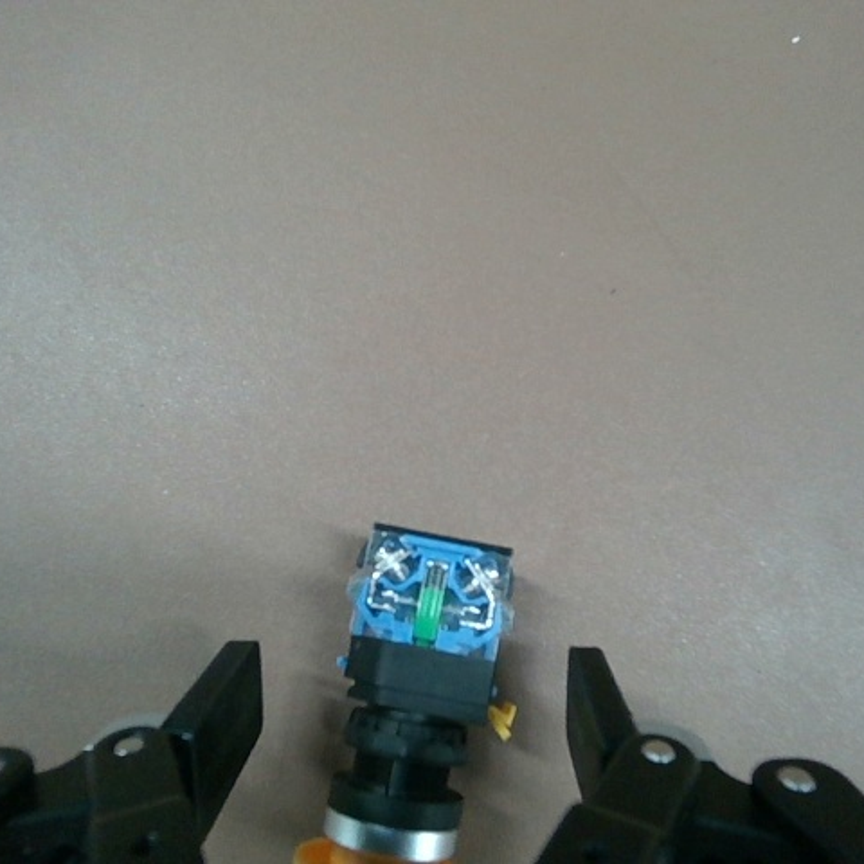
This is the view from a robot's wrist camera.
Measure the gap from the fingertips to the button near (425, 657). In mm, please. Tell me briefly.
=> The gap from the gripper tips to the button near (425, 657) is around 26 mm.
